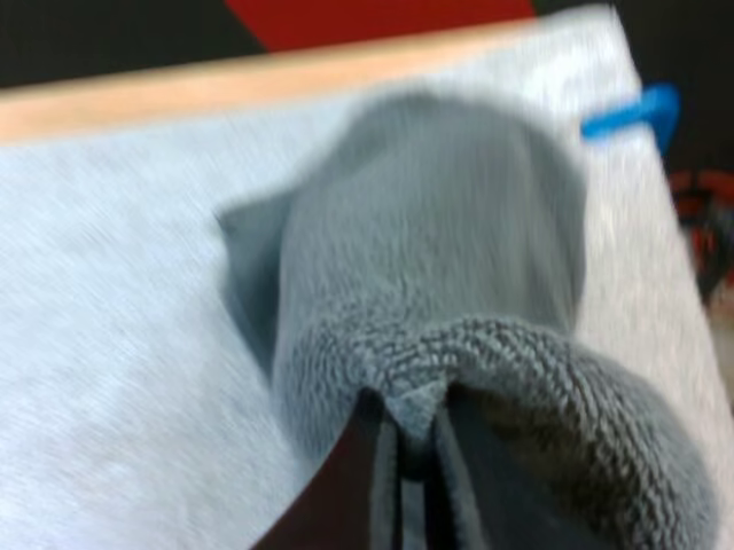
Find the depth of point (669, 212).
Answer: 380 millimeters
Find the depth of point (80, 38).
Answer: 697 millimeters
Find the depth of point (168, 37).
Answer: 715 millimeters
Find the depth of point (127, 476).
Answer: 340 millimeters
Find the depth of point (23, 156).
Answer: 422 millimeters
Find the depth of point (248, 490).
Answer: 333 millimeters
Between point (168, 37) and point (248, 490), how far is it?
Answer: 540 millimeters
